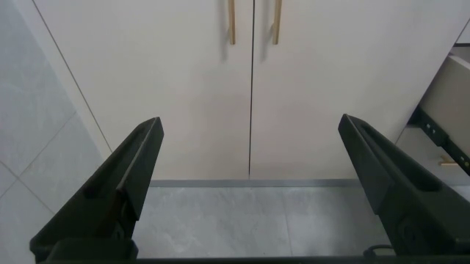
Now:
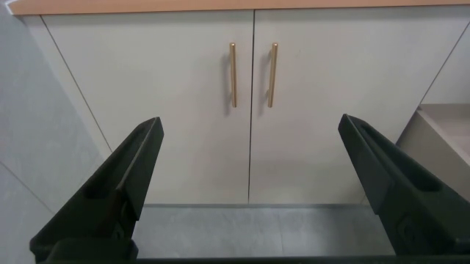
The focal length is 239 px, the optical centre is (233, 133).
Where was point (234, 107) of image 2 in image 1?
[232, 46]
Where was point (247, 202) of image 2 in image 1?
[248, 177]
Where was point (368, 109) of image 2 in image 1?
[390, 52]
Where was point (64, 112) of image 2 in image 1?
[28, 52]
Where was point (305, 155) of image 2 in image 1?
[314, 115]
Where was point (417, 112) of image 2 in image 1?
[448, 58]
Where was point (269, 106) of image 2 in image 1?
[275, 43]
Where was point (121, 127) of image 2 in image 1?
[100, 76]
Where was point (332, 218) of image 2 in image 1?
[342, 198]
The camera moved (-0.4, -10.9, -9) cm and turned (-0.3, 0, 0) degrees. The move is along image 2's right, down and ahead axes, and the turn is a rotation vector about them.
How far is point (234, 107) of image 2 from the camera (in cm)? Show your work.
In image 1: (232, 46)
Lens distortion: small
With the camera's turn undone = (232, 46) rotated by (0.3, 0, 0) degrees = (232, 45)
Parallax in y = 45 - 107 = -62 px
Pixels from centre = 45 - 133 = -88 px
Depth = (focal length · move down - pixels from centre · move ahead) / parallax = (239 · (-10.9) - (-88) · (-9)) / (-62) = (-2605.1 - 792) / (-62) = -3397.1 / (-62) = 54.8 cm
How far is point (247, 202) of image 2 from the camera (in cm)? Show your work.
In image 1: (248, 177)
Lens distortion: small
With the camera's turn undone = (248, 177) rotated by (0.3, 0, 0) degrees = (248, 176)
Parallax in y = 176 - 202 = -26 px
Pixels from centre = 176 - 133 = 43 px
Depth = (focal length · move down - pixels from centre · move ahead) / parallax = (239 · (-10.9) - 43 · (-9)) / (-26) = (-2605.1 - (-387)) / (-26) = -2218.1 / (-26) = 85.3 cm
